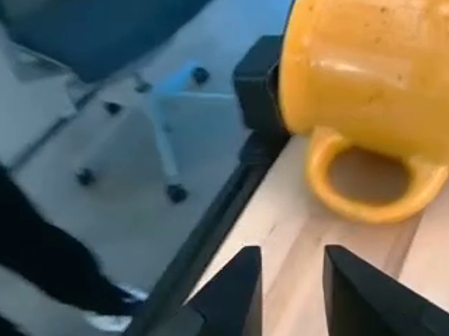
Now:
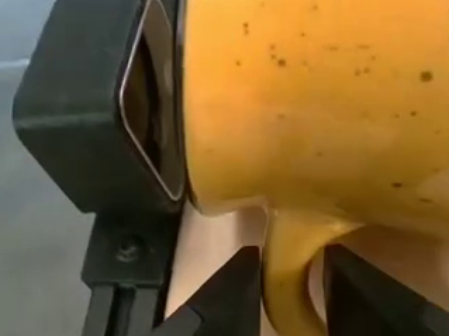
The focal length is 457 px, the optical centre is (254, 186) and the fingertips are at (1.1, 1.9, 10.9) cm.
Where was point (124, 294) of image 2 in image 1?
[250, 168]
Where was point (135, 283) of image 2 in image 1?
[256, 163]
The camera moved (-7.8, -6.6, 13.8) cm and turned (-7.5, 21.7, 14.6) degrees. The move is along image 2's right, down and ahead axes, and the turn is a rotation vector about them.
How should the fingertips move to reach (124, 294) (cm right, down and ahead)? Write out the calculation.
In image 1: (250, 168)
Lens distortion: small
Without the rotation = (250, 168) rotated by (7.5, -21.7, -14.6) degrees = (55, 129)
Parallax in y = 129 - 294 = -165 px
Pixels from centre = 129 - 186 = -57 px
Depth = (focal length × move down - pixels from centre × move ahead) / parallax = (457 × (-6.6) - (-57) × 13.8) / (-165) = (-3016.2 - (-786.6)) / (-165) = -2229.6 / (-165) = 13.5 cm
Right of the camera = (x - centre x) × depth / focal length = (124 - 254) × 13.5 / 457 = -3.8 cm
Down from the camera = (y - centre y) × depth / focal length = (294 - 186) × 13.5 / 457 = 3.2 cm
From the fingertips = (right, down, depth) - fingertips = (-3.8, 3.2, 13.5) - (1.1, 1.9, 10.9) = (-4.9, 1.3, 2.6) cm
If I closed now, would that point be between the fingertips? no
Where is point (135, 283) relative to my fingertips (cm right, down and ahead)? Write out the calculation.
In image 1: (256, 163)
Lens distortion: small
Without the rotation = (256, 163) rotated by (7.5, -21.7, -14.6) degrees = (60, 122)
Parallax in y = 122 - 283 = -161 px
Pixels from centre = 122 - 186 = -64 px
Depth = (focal length × move down - pixels from centre × move ahead) / parallax = (457 × (-6.6) - (-64) × 13.8) / (-161) = (-3016.2 - (-883.2)) / (-161) = -2133 / (-161) = 13.2 cm
Right of the camera = (x - centre x) × depth / focal length = (135 - 254) × 13.2 / 457 = -3.4 cm
Down from the camera = (y - centre y) × depth / focal length = (283 - 186) × 13.2 / 457 = 2.8 cm
From the fingertips = (right, down, depth) - fingertips = (-3.4, 2.8, 13.2) - (1.1, 1.9, 10.9) = (-4.5, 0.9, 2.3) cm
If I closed now, would that point be between the fingertips? no
